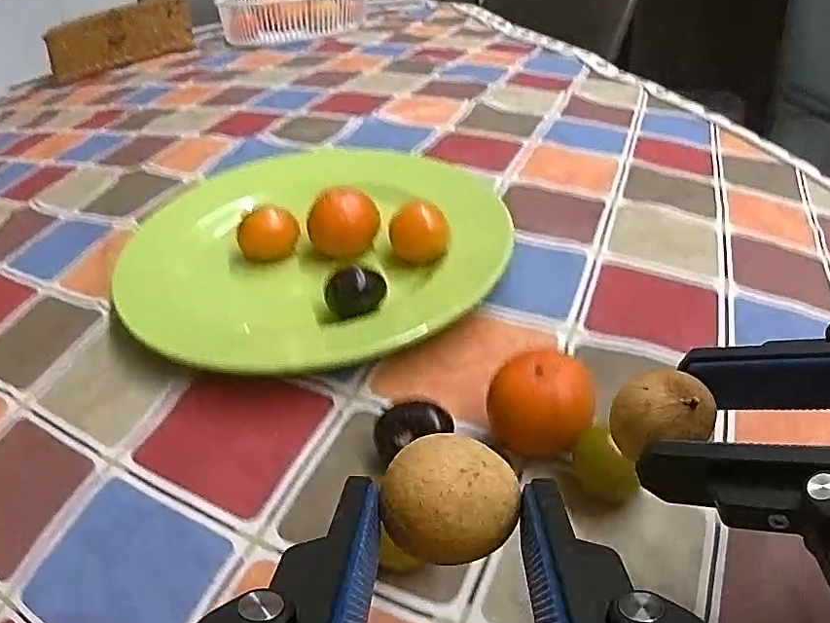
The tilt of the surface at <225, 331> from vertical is 71°.
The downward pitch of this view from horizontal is 38°.
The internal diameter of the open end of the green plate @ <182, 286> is 19 cm.
